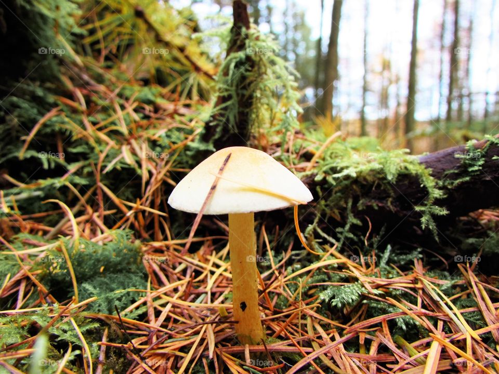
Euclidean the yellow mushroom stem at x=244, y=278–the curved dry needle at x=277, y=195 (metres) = 0.03
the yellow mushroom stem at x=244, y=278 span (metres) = 0.04
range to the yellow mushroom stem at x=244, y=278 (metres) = 0.09
